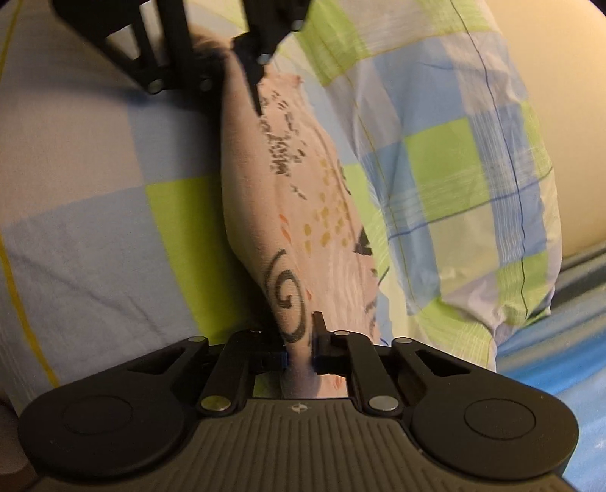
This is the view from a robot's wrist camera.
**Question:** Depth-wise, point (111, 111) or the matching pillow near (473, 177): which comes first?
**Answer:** point (111, 111)

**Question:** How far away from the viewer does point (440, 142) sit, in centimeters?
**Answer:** 44.6 centimeters

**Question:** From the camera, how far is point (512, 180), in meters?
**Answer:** 0.436 meters

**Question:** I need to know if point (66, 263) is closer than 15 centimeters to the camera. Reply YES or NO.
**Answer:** YES

